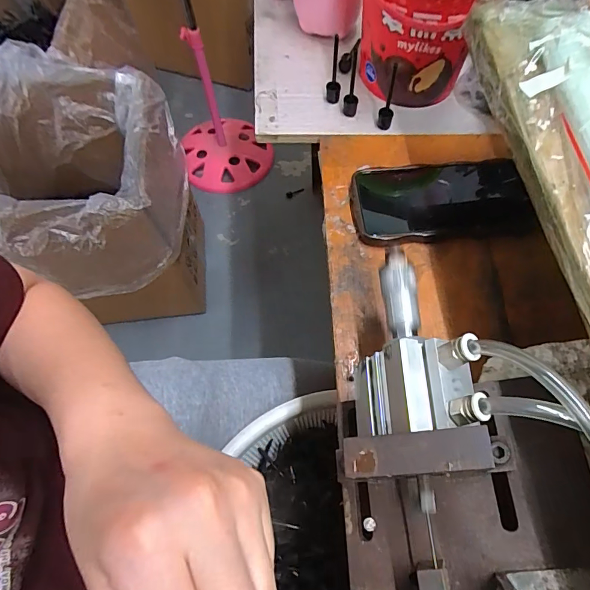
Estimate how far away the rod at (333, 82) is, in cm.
39.2
